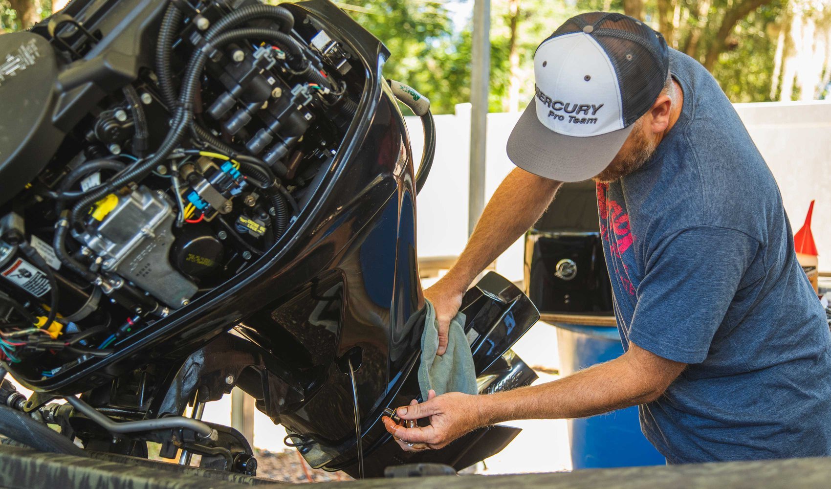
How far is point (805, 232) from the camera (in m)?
2.658
